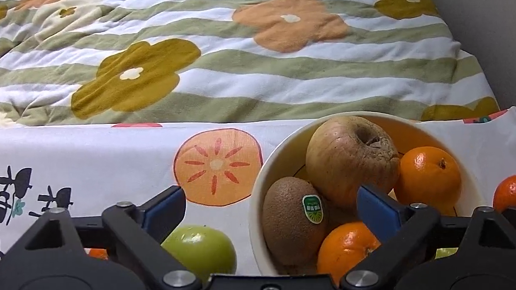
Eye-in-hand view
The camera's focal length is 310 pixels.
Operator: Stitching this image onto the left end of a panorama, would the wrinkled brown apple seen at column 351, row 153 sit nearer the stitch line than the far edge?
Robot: yes
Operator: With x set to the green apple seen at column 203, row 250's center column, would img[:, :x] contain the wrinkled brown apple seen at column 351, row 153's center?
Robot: no
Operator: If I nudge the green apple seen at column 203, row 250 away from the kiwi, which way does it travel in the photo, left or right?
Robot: left
